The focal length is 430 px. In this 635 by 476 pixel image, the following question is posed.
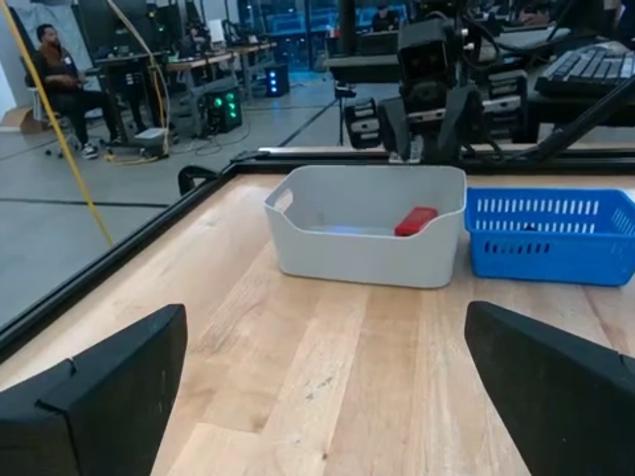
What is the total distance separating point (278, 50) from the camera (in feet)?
17.653

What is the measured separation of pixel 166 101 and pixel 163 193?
4.535 ft

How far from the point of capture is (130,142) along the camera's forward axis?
4066mm

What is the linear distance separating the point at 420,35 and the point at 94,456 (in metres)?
0.454

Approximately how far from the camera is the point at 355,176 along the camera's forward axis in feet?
1.712

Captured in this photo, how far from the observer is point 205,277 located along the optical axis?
1.526 ft

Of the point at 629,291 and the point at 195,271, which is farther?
the point at 195,271

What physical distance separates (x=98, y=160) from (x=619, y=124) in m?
4.494

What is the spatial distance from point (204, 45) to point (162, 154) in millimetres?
1358

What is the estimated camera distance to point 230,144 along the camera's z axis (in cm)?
421.5

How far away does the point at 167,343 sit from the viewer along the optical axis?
90mm

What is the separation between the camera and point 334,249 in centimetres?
41.9

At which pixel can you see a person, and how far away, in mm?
(57,66), 3558 mm

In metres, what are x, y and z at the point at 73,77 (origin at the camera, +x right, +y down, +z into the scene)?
(-2.174, -1.432, 3.646)

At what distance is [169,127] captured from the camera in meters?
4.357

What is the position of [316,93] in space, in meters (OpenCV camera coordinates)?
(-0.022, -1.895, 5.639)

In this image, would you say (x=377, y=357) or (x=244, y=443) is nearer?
(x=244, y=443)

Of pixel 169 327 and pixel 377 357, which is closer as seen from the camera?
pixel 169 327
